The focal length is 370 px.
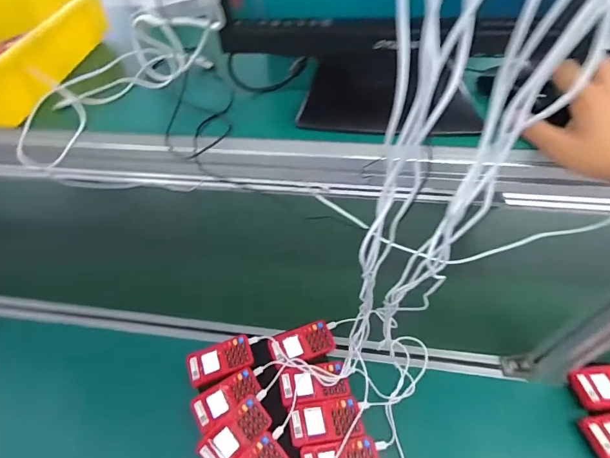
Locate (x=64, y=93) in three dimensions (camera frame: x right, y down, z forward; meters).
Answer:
(-0.285, -0.161, 0.398)

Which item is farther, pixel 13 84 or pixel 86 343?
pixel 86 343

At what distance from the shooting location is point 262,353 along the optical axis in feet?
2.385

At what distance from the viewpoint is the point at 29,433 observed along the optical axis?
1.042 meters

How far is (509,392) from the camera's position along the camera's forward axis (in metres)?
0.761

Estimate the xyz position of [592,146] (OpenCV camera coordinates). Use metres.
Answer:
(0.246, -0.073, 0.338)

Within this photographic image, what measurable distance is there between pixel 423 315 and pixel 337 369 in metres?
0.264

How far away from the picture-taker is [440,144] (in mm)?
381

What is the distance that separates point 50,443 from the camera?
1.117 meters

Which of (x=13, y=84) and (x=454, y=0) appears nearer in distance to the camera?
(x=454, y=0)

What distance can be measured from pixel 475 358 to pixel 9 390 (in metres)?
1.125

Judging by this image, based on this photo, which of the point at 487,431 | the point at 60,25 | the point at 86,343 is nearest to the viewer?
the point at 60,25

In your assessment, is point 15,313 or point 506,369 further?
point 15,313

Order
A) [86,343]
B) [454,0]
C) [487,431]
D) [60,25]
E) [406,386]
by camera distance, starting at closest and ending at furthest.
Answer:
[454,0]
[60,25]
[406,386]
[487,431]
[86,343]

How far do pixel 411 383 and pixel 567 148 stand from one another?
488mm

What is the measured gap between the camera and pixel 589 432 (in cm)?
65.9

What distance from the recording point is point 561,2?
0.577 feet

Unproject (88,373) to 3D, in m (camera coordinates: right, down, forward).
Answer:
(-0.738, 0.488, 1.204)

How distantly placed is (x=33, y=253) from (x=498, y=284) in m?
1.371

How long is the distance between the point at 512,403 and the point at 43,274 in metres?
1.395

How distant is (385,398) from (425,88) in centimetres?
59.6

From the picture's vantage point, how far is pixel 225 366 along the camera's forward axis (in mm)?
704

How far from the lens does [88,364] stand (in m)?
1.202
